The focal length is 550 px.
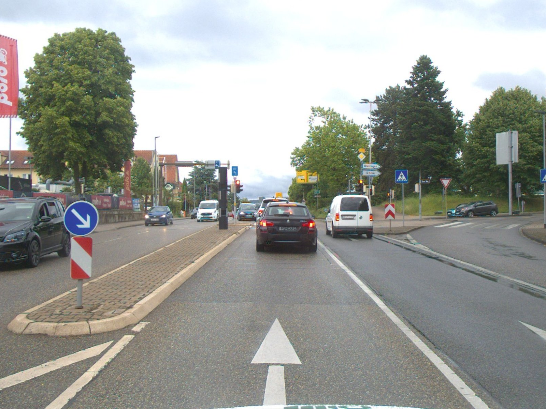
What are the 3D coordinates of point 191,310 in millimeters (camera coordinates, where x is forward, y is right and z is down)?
(7669, -1117, 1398)

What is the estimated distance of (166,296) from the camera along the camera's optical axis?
8464 millimetres

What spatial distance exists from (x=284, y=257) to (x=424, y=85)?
66.8 m

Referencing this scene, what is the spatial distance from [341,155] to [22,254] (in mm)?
57052

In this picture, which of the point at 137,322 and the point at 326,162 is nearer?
the point at 137,322

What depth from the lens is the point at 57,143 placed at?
49.9 metres

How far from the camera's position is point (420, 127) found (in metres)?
76.5

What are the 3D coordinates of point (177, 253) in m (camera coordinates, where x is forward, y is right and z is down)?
(14.52, -2.48, 1.21)

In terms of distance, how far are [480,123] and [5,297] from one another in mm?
66824

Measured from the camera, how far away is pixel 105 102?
5115 centimetres

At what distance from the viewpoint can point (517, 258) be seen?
49.5ft

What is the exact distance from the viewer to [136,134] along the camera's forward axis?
53909 mm

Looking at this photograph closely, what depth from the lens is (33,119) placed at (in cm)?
5263

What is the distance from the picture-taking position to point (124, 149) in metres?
53.8

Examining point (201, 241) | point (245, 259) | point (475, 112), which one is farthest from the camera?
point (475, 112)

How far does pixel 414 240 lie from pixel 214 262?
1130cm

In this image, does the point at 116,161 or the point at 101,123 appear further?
the point at 116,161

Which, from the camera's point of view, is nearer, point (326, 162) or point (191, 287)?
point (191, 287)

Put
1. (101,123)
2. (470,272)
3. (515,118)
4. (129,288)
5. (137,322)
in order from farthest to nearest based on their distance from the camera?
(515,118) → (101,123) → (470,272) → (129,288) → (137,322)

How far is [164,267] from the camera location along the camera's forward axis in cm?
1133

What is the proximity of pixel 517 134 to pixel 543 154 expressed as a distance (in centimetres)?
1504

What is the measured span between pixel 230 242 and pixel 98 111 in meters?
37.2

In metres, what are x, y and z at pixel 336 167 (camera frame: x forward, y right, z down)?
(67.91, 7.93, -4.33)
